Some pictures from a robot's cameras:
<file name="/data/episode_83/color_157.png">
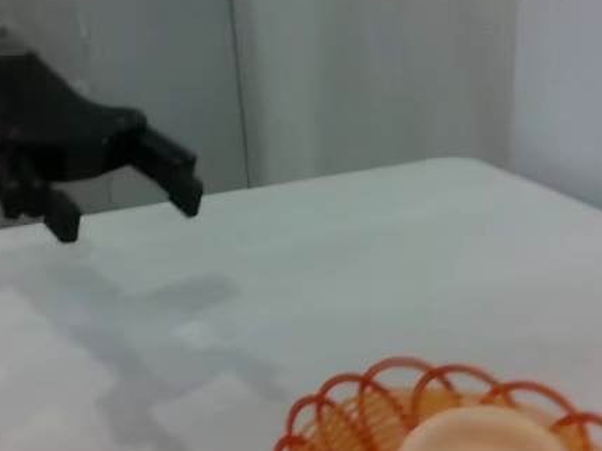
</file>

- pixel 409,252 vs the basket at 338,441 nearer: The basket at 338,441.
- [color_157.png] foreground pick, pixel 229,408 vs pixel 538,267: Pixel 229,408.
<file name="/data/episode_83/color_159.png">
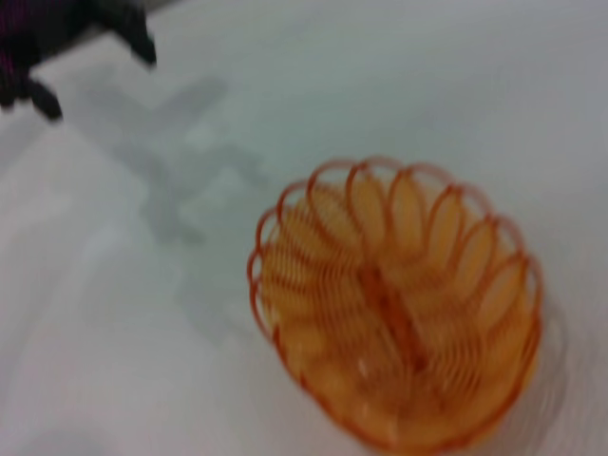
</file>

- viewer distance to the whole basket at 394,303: 32.9 cm.
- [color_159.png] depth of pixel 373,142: 47.5 cm.
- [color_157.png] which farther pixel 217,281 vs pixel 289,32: Pixel 289,32.
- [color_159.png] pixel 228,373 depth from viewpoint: 35.4 cm.
